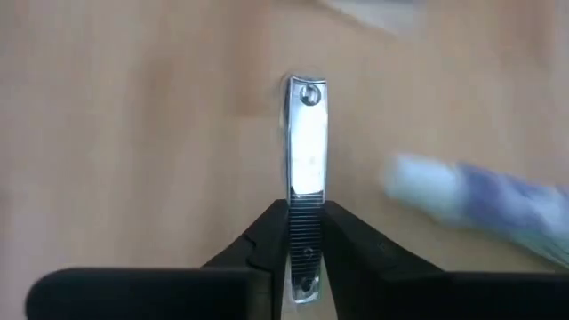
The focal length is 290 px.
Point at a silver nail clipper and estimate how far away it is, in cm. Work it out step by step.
Location: (307, 151)
Edge pixels: (287, 189), (324, 189)
Span in the image = 324 − 287 = 37 px
Actual span ≈ 1.4 cm
Depth = focal length × actual span / span in the image = 290 × 1.4 / 37 = 11.0 cm
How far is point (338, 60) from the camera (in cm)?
13.2
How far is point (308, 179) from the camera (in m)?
0.105
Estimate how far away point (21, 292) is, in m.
0.129
